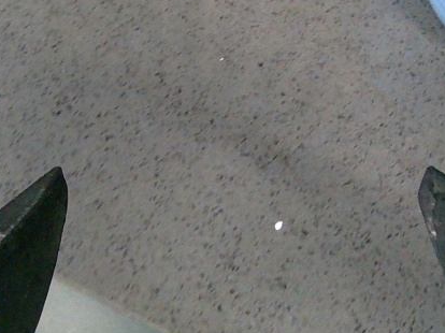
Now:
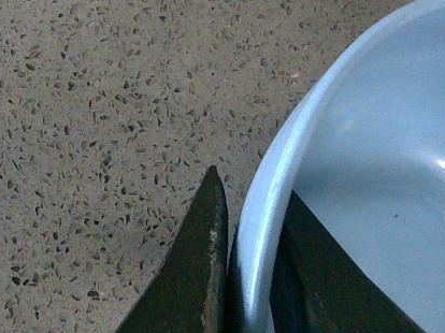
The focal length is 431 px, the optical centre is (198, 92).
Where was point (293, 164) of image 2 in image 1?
moved
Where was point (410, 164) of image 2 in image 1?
out of view
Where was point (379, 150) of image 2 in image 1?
out of view
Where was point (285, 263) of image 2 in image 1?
on the gripper
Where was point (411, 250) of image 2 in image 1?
out of view
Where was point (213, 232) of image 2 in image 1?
on the gripper
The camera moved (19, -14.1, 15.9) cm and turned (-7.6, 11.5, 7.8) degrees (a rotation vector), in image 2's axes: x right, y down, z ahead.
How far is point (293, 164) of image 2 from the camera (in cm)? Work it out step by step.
In image 1: it moved, so can't triangulate
Depth by eye ≈ 7.4 cm
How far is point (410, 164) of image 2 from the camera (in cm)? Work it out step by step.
In image 1: out of view, so can't triangulate
Depth by eye ≈ 13.1 cm
